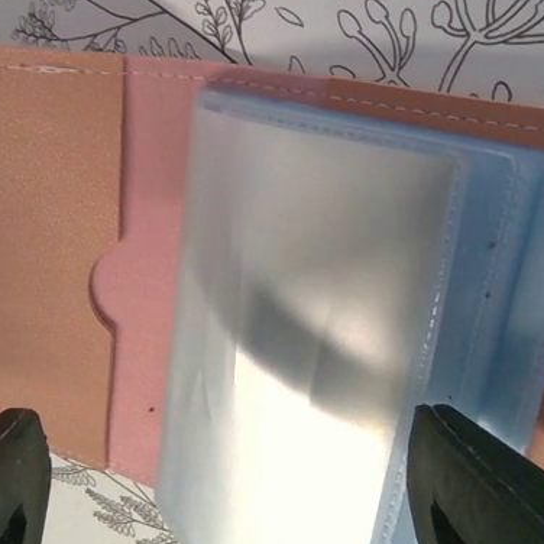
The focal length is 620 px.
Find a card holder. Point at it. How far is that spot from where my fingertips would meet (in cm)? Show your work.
Where the fingertips would meet: at (235, 440), depth: about 9.5 cm
Card holder: at (371, 227), depth: about 9.2 cm
Forward = object depth - fingertip depth = 9.2 - 9.5 = -0.3 cm
Right of the fingertips: about 2.0 cm
Down from the fingertips: about -3.3 cm
Distance = sqrt(forward^2 + right^2 + down^2) = sqrt((-0.3)^2 + 2.0^2 + (-3.3)^2) = 3.9 cm
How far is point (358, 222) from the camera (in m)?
0.09
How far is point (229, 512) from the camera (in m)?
0.12
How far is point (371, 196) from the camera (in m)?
0.09
